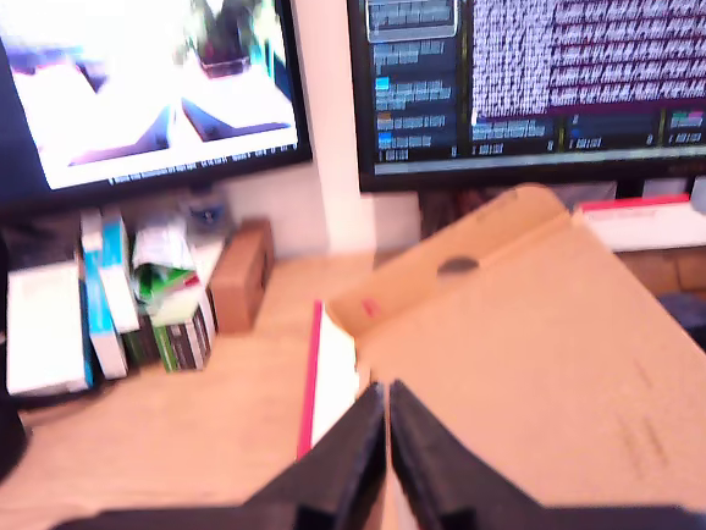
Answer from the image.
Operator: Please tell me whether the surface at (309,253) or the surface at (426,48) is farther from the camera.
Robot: The surface at (309,253).
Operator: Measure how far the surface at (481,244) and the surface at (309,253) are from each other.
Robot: 0.260 m.
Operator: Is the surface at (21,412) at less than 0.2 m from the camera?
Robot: No.
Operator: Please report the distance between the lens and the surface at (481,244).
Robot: 0.433 m.
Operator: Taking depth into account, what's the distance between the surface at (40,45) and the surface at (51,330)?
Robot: 0.214 m.
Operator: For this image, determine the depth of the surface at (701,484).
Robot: 0.207 m.
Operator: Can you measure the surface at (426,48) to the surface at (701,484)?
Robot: 0.356 m.
